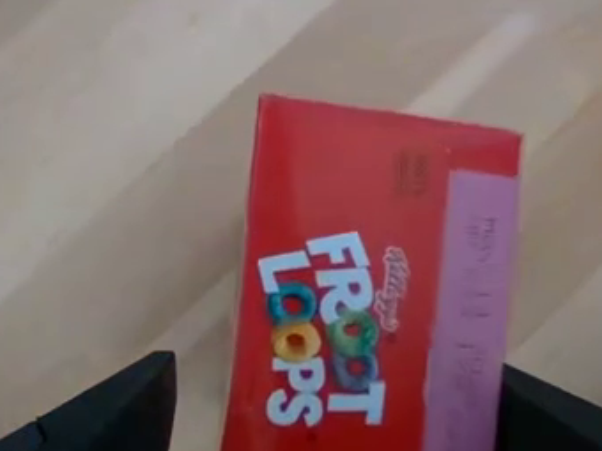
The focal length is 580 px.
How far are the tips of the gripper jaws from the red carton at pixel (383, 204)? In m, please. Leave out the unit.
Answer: 0.04
